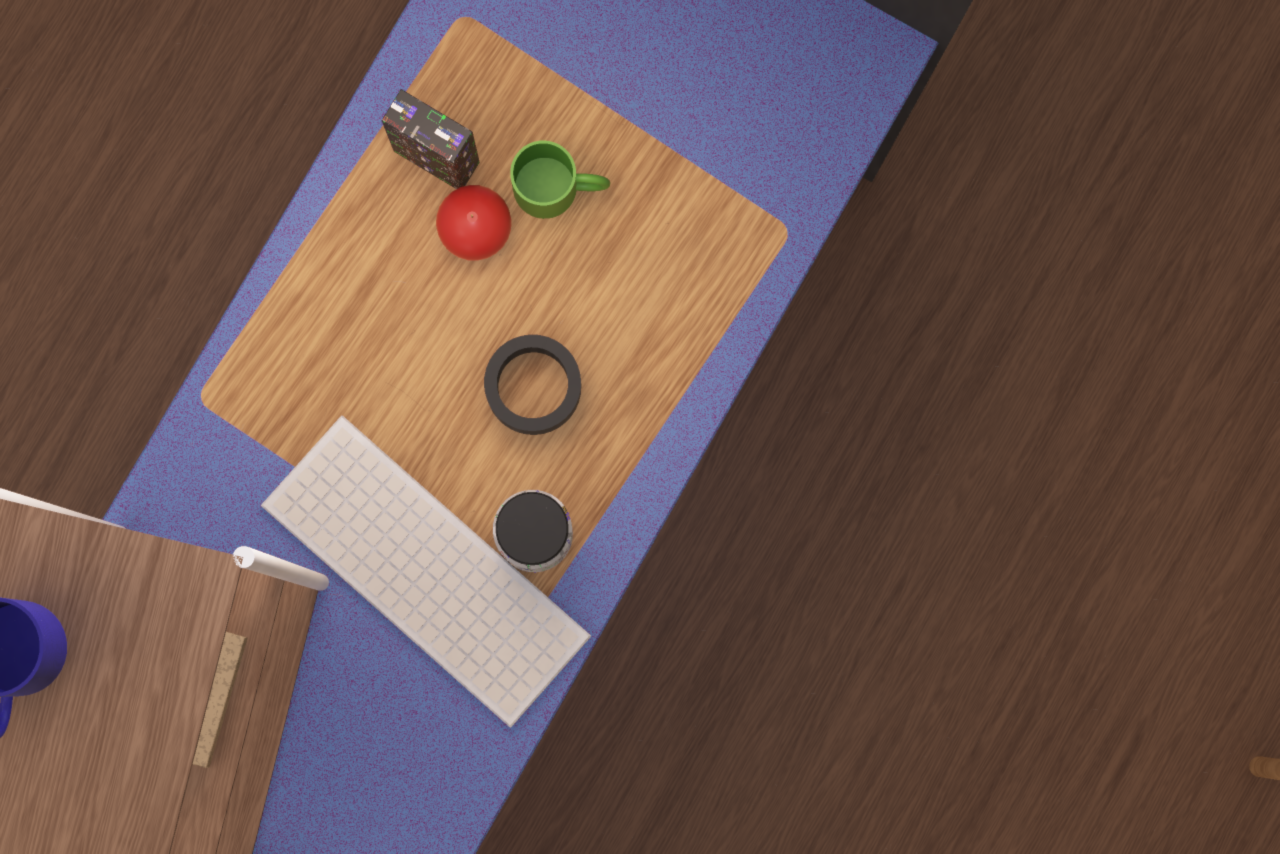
The estimated distance from the box located at column 431, row 140 to the jar located at column 533, row 530 is 0.4 meters.
Of the point at column 973, row 522 and the mug located at column 549, row 179, the lower depth value goes to the mug located at column 549, row 179.
In camera coordinates, the jar located at column 533, row 530 has a depth of 2.8 meters.
Along the camera's viewing axis, the keyboard located at column 426, row 571 is 2.9 meters out.
The distance between the lens and the point at column 467, row 205 is 2.9 meters.
Comparing the point at column 1195, row 370 and the point at column 536, row 171, the smaller distance from the camera belongs to the point at column 536, row 171.
Relative to the camera, the point at column 449, row 632 sits at a depth of 2.9 meters.
Seen from the camera, the box located at column 431, row 140 lies at a depth of 2.8 meters.
